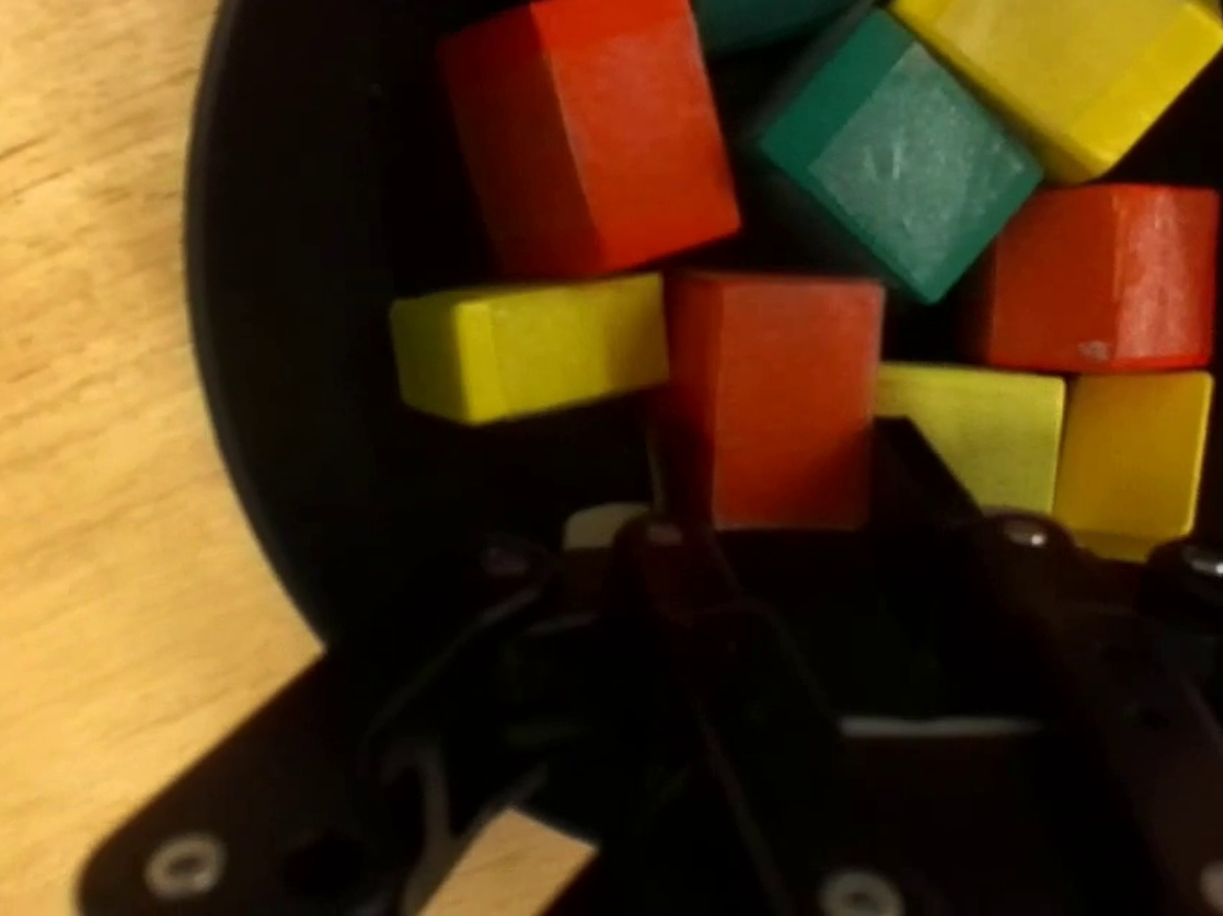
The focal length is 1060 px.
The estimated width of the red block is 3.1 cm.
Measured in 3D, the distance from the red block at (787, 402) to the black bowl at (297, 239) is 7.4 cm.
From the viewpoint of this photo, the black bowl is 15.0 cm away.
